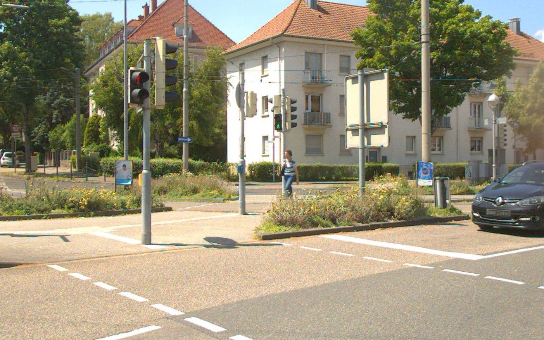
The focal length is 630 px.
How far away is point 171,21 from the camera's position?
199ft

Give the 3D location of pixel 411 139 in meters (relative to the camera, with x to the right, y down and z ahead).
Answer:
(11.43, -2.35, 50.99)

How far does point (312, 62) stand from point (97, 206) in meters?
32.9

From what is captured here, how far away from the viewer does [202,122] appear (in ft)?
130

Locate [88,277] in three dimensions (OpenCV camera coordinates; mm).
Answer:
(-2263, 1261, 7815)

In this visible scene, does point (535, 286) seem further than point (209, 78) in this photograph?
No

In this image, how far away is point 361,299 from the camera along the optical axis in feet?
22.1

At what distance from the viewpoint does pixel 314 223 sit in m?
12.8

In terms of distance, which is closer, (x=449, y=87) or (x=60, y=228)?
(x=60, y=228)

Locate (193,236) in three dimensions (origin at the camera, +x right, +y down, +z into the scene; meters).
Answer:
(-1.45, 1.16, 11.59)

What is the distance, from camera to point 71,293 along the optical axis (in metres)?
6.84

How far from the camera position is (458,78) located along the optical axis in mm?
35905

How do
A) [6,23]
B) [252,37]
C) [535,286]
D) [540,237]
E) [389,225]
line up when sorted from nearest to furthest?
[535,286]
[540,237]
[389,225]
[6,23]
[252,37]

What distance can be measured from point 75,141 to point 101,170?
20.3 meters

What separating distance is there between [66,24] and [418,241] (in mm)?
35322

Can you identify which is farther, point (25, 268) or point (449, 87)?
point (449, 87)

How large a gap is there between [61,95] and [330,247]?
6585 centimetres

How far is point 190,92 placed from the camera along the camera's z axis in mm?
40287

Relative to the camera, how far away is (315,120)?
149 feet

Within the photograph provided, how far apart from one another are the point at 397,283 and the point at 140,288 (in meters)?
3.02

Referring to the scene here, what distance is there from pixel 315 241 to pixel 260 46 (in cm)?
3792

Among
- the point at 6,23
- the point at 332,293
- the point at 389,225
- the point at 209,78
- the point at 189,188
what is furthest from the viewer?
the point at 6,23

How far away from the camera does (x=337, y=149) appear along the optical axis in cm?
4724
